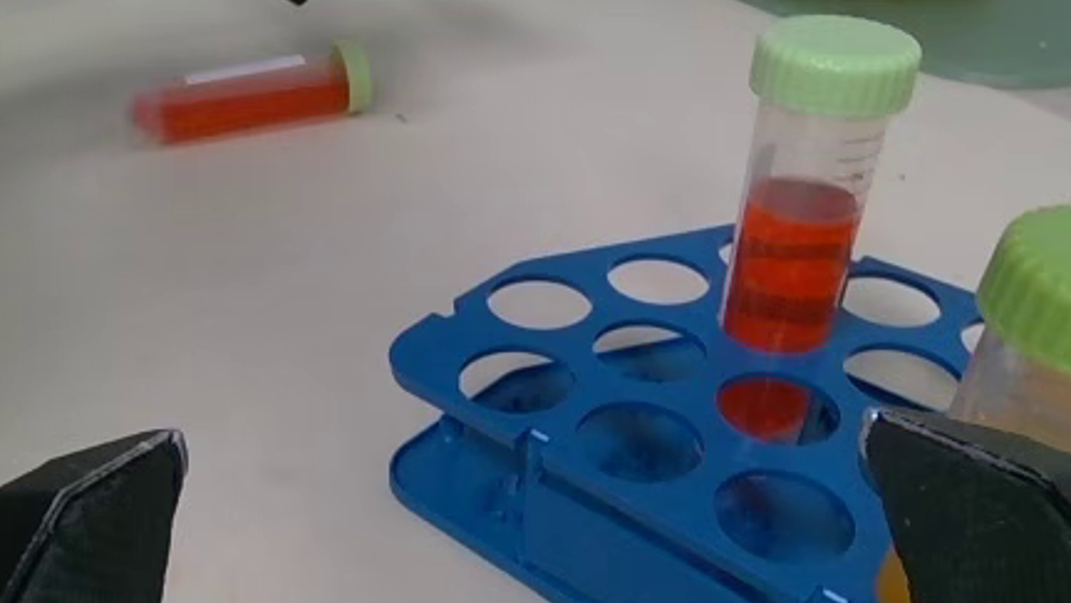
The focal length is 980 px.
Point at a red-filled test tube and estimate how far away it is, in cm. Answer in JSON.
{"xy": [276, 93], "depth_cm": 45.9}
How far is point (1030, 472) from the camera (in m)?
0.08
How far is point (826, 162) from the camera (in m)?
0.21
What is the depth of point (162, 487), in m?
0.09
